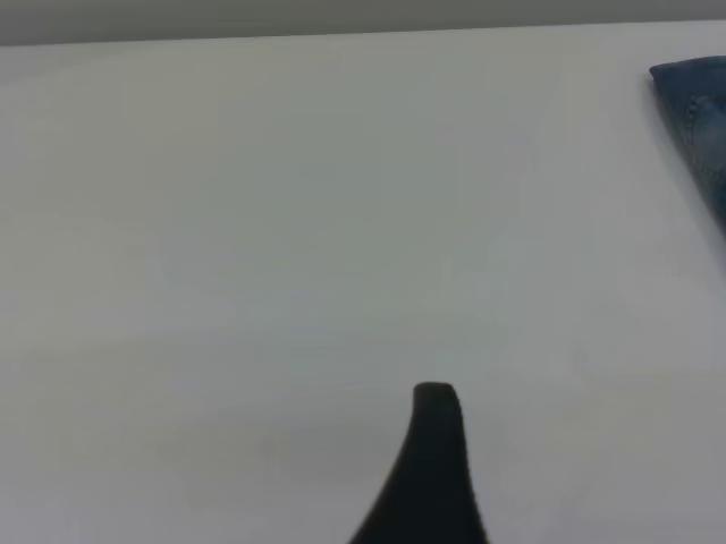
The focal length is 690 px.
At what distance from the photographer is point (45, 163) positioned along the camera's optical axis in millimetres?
612

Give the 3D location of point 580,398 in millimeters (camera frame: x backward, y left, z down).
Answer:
(-483, -145, 82)

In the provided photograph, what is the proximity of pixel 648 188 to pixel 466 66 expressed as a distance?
8.61 inches

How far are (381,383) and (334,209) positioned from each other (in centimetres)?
16.8

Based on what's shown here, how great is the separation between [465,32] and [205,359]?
44.8cm

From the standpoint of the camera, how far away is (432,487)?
9.1 cm

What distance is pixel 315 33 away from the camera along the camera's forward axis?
30.21 inches

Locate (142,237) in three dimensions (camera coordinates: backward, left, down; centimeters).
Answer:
(-56.2, 18.4, -3.5)

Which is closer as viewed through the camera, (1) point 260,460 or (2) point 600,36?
(1) point 260,460

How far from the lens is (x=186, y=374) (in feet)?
1.60

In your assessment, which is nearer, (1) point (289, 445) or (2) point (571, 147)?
(1) point (289, 445)

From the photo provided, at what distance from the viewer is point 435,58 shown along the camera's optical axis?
704 mm

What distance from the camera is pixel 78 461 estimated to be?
45.0 centimetres

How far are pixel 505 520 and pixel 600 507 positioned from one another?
0.198ft

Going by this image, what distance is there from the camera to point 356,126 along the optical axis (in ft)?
2.11

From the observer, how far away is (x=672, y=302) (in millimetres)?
531

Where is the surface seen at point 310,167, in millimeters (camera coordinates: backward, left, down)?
(-611, 53, -100)

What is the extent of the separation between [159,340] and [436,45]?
0.42 m

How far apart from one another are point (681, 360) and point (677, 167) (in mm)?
199

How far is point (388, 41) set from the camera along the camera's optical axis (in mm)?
720

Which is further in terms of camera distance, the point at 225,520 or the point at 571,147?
the point at 571,147
